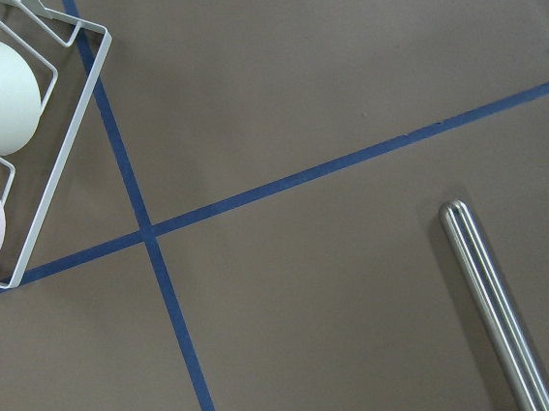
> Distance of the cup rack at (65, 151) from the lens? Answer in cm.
36.7 cm
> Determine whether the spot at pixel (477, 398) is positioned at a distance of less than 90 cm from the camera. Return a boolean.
True
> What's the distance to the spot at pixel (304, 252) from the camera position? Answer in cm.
37.3 cm
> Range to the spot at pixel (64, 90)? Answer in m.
0.376 m
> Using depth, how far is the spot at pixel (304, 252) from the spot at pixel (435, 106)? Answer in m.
0.172 m
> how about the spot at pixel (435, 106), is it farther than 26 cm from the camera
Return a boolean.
True
